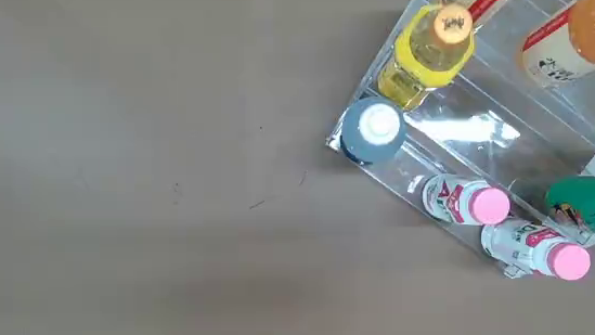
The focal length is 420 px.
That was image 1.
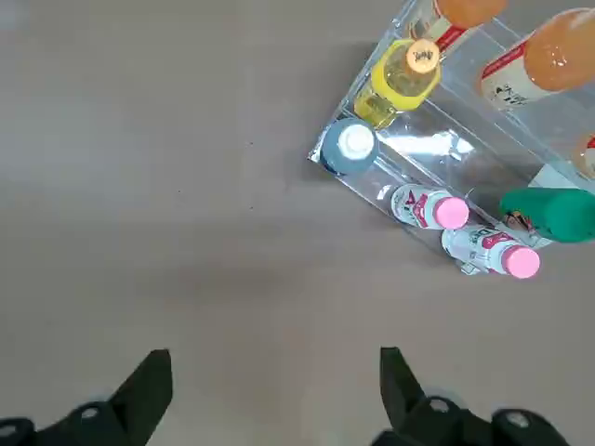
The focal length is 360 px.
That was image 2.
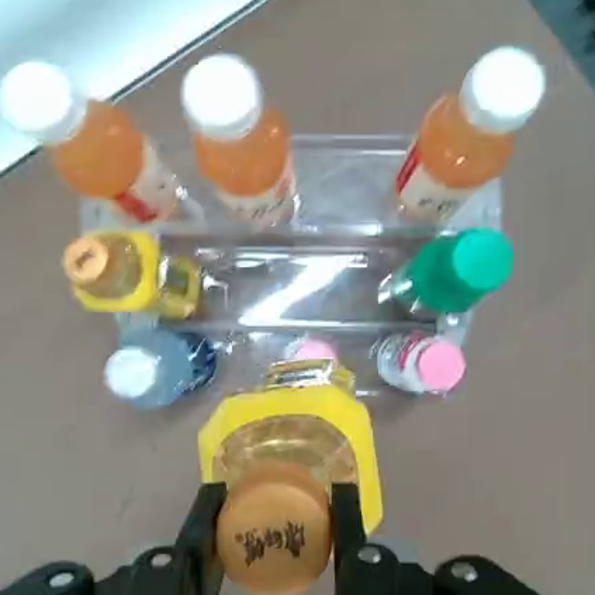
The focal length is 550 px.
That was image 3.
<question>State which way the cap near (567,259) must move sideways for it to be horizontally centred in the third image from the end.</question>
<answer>Left</answer>
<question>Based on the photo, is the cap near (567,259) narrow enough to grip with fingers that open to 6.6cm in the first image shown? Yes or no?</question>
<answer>Yes</answer>
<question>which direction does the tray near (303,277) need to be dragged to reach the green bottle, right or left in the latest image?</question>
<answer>Right</answer>
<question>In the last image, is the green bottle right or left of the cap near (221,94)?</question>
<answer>Right</answer>
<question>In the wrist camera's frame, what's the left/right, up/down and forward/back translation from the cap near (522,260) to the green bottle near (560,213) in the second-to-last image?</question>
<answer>Right 2.6cm, up 5.6cm, back 3.0cm</answer>
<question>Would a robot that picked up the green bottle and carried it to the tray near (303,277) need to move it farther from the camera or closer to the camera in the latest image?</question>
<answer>Farther</answer>
